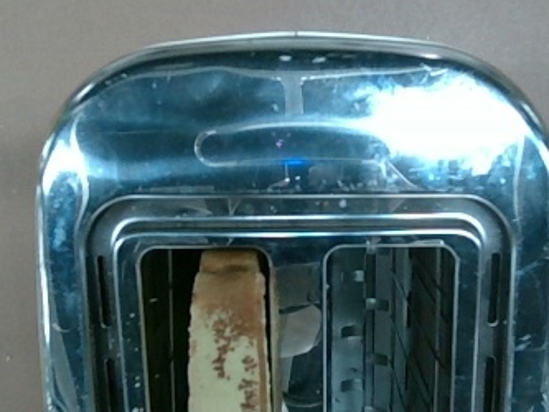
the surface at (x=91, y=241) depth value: 0.179 metres
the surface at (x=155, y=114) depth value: 0.173 metres
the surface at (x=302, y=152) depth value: 0.170 metres
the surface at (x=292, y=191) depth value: 0.172 metres
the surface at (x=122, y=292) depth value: 0.182 metres
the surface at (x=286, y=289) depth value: 0.180 metres
